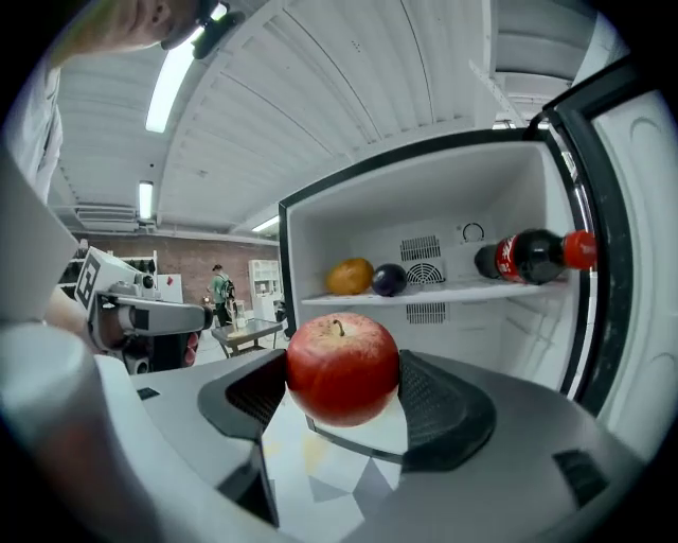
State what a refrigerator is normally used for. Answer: Keeping food and drinks cold.
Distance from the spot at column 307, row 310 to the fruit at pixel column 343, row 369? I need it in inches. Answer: around 8.0 inches
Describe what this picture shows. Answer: A gripper holds a red apple in front of an open fridge with fruit and a bottle on its shelf, while a person stands in the background of a workshop-like room.
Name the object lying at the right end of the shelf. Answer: It is a bottle of dark soda with a red cap and a red label.
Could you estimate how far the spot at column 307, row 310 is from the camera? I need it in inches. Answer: around 10.4 inches
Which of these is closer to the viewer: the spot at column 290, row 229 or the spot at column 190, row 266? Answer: the spot at column 290, row 229
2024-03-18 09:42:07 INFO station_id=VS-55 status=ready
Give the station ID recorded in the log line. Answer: VS-55
